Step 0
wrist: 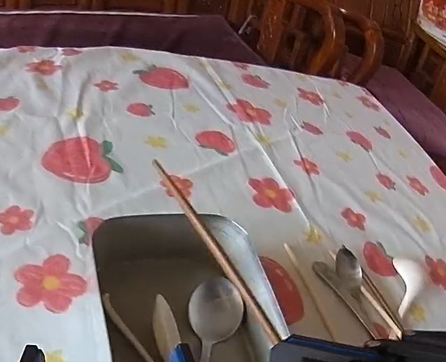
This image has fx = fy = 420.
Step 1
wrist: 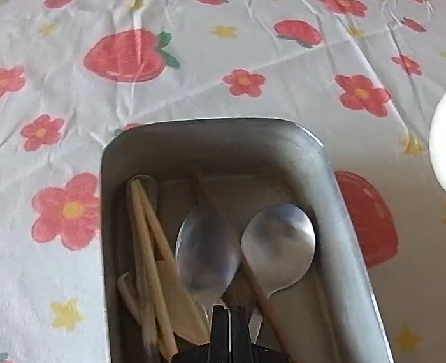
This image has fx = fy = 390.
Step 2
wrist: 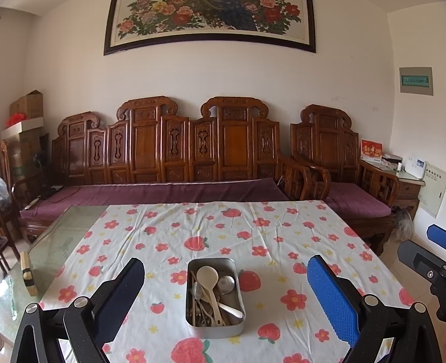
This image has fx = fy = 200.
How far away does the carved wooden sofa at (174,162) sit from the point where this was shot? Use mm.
The distance between the camera and the carved wooden sofa at (174,162) comes out to 1530 mm.

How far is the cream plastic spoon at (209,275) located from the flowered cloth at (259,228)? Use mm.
The actual distance between the cream plastic spoon at (209,275) and the flowered cloth at (259,228) is close to 325 mm.

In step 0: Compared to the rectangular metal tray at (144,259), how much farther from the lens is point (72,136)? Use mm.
The range offset of point (72,136) beyond the rectangular metal tray at (144,259) is 111 mm.

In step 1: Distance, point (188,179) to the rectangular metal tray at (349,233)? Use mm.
The straight-line distance between point (188,179) and the rectangular metal tray at (349,233) is 110 mm.

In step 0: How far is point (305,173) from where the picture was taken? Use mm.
The range from the camera to point (305,173) is 527 mm.

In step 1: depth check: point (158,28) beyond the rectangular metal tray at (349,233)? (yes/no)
Yes

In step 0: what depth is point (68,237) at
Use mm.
The estimated depth of point (68,237) from the camera is 332 mm.

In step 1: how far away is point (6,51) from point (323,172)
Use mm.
The vector from point (323,172) to point (6,51) has a length of 311 mm.

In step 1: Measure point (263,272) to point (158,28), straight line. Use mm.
In the real scene, point (263,272) and point (158,28) are separated by 260 mm, point to point.

